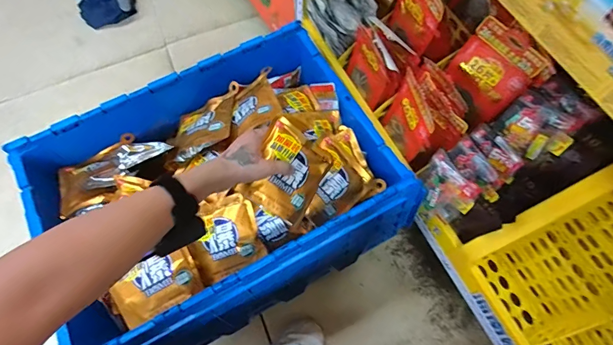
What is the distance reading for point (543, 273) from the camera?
0.63 m

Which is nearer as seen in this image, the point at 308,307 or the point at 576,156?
the point at 576,156

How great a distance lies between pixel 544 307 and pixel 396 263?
0.33 meters

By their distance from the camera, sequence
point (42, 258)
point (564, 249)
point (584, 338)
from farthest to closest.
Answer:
1. point (564, 249)
2. point (584, 338)
3. point (42, 258)

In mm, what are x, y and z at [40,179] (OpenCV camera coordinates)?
(-490, 13, 683)

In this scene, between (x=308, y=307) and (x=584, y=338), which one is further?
(x=308, y=307)

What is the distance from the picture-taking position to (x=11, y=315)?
270mm

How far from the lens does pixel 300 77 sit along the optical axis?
833 millimetres

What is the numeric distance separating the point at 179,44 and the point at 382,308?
39.47 inches

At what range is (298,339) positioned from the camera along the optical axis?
2.562ft

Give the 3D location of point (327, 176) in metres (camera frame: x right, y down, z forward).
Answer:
(0.036, 0.006, 0.639)

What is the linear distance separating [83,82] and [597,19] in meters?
1.31

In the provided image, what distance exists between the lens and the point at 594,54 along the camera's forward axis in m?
0.30

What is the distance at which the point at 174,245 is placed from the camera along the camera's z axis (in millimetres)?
461

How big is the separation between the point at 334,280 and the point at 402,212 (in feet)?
0.97

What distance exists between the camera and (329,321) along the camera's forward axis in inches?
33.59

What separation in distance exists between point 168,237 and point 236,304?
19.2 cm

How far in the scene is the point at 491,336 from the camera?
25.63 inches

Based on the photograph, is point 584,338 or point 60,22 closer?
point 584,338

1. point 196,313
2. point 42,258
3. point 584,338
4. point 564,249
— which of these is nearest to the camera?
point 42,258

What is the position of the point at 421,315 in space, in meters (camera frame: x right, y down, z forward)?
(0.274, 0.338, 0.879)

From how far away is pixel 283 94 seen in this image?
746 millimetres

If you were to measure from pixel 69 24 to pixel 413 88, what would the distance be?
1.24 m
